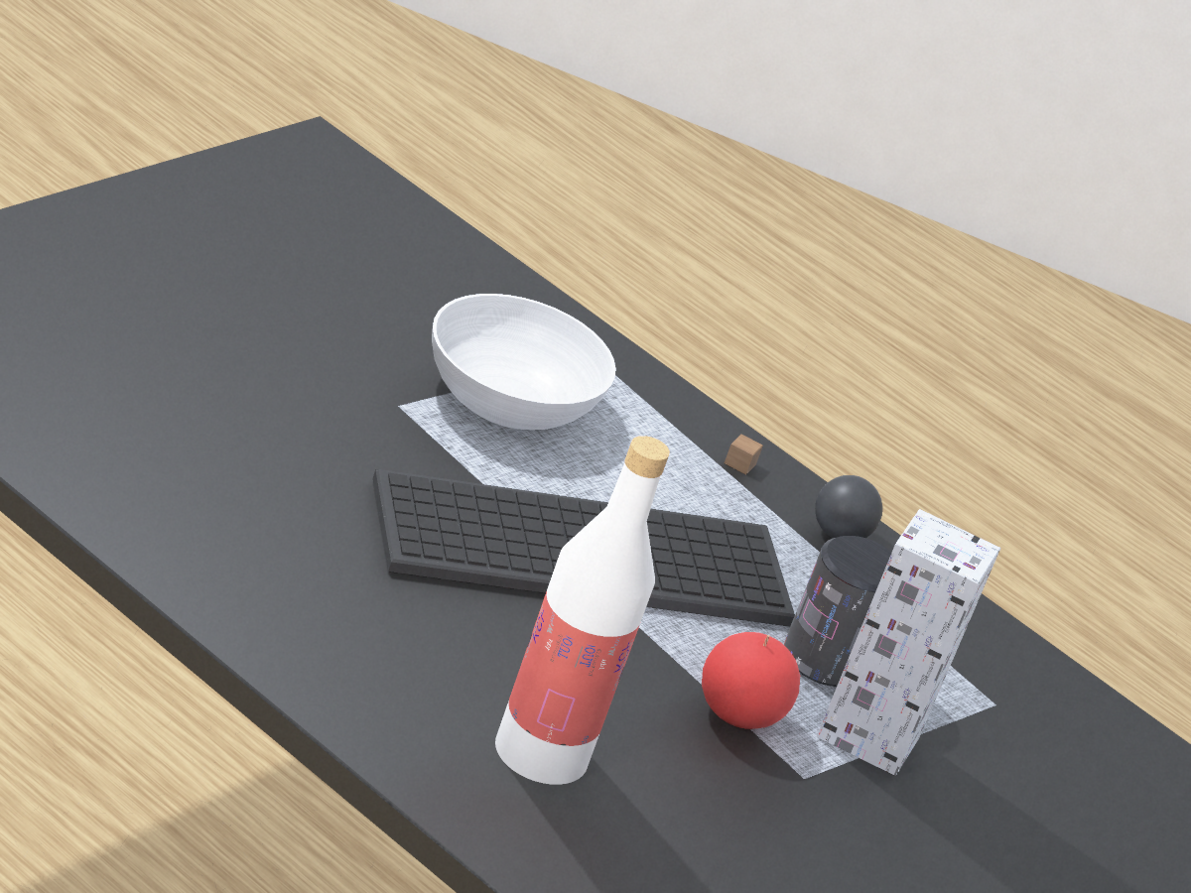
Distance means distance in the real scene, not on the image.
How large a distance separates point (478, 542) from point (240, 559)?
210mm

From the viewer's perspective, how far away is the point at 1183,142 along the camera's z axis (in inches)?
216.39

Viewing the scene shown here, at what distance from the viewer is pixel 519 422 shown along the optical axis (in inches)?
124.14

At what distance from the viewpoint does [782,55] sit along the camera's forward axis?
5.615 metres

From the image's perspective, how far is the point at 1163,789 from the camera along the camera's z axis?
3.027 metres

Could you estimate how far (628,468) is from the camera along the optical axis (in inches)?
105.01

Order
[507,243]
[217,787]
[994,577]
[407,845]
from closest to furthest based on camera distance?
[407,845] < [217,787] < [994,577] < [507,243]

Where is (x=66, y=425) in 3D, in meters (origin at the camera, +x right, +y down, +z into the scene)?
(-0.444, -0.018, 3.009)

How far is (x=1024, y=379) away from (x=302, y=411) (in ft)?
7.854

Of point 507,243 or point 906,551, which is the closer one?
point 906,551

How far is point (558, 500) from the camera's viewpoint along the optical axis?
3097mm

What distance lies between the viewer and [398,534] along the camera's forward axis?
9.806 feet

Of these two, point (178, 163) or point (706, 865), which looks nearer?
point (706, 865)

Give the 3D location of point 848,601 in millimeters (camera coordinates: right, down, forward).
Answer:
(209, 128, 2960)

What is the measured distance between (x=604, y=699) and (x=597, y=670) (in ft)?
0.121

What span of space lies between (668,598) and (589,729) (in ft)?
0.898

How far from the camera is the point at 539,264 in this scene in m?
5.217
